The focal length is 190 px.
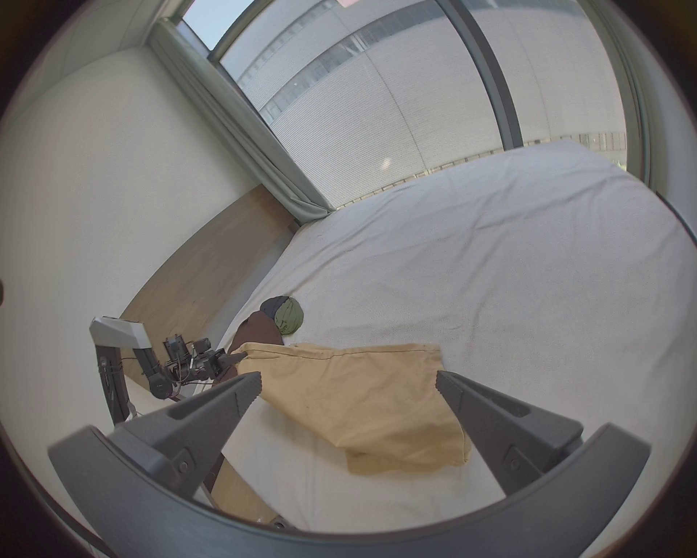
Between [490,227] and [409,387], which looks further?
[490,227]

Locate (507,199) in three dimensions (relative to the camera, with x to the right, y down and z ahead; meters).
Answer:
(0.518, -0.254, 0.462)

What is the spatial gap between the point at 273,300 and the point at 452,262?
64.7 cm

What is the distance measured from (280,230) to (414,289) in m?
1.20

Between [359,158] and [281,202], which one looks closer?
[359,158]

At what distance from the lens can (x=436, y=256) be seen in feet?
1.58

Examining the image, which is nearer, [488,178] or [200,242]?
[488,178]

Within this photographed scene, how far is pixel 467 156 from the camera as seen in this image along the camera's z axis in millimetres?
922

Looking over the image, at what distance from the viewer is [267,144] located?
1027mm

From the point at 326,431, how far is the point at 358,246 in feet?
2.08

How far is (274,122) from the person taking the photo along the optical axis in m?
1.03

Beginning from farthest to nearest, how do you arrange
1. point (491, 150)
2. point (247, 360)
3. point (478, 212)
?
1. point (491, 150)
2. point (478, 212)
3. point (247, 360)

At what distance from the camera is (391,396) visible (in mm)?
252

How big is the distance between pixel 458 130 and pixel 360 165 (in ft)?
2.20

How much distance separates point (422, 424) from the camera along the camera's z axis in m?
0.18

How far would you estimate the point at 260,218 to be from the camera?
4.073 feet

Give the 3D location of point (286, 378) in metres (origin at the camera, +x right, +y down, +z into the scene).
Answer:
(-0.120, 0.199, 0.337)

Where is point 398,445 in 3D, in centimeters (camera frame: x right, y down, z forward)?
(6.6, 21.5, 18.8)

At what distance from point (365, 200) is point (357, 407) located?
3.754 ft

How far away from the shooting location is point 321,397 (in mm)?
286

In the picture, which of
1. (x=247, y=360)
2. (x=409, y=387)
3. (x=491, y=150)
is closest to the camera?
(x=409, y=387)

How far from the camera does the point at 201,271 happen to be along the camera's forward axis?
2.865ft

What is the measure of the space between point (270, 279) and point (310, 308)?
19.82 inches
